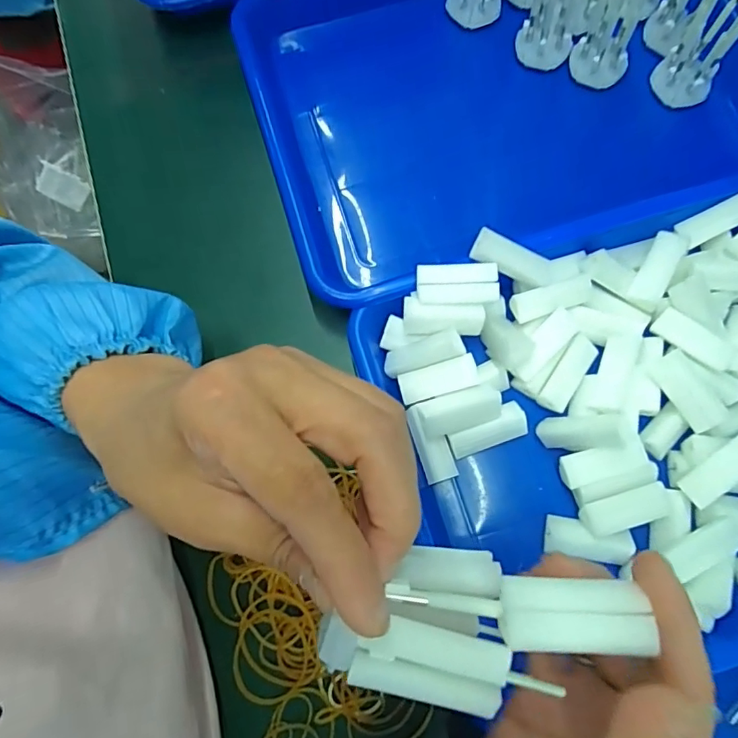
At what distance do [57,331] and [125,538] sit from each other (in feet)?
0.314

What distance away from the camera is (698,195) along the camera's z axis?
0.306m

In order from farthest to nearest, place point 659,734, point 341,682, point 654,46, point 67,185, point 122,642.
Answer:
point 67,185 → point 654,46 → point 341,682 → point 122,642 → point 659,734

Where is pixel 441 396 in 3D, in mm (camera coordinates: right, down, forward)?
(42, 16, 293)

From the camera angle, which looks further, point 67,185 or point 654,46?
point 67,185

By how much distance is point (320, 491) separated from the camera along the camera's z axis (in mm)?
143

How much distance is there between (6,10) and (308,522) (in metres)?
1.248

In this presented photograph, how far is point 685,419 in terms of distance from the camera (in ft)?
0.916

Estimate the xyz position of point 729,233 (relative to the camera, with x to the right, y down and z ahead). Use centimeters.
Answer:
(22.3, -8.3, 30.6)

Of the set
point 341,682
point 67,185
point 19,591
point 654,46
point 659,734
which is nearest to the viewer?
point 659,734

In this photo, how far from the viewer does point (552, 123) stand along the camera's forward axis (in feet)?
1.276

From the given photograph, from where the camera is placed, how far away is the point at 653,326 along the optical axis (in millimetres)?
298

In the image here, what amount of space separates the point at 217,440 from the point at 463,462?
0.186m

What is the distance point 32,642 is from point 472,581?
0.158 m

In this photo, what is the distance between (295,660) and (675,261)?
0.314m

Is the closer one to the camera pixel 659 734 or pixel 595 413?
pixel 659 734

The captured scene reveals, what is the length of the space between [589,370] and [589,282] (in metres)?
0.052

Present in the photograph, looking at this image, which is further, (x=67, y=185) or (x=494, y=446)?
(x=67, y=185)

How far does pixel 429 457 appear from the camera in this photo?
0.292 m

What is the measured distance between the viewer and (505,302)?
0.311 meters

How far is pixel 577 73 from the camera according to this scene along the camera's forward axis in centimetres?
35.7

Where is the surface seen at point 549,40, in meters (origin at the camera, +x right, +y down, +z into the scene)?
(0.124, -0.224, 0.349)

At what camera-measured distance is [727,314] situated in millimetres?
305
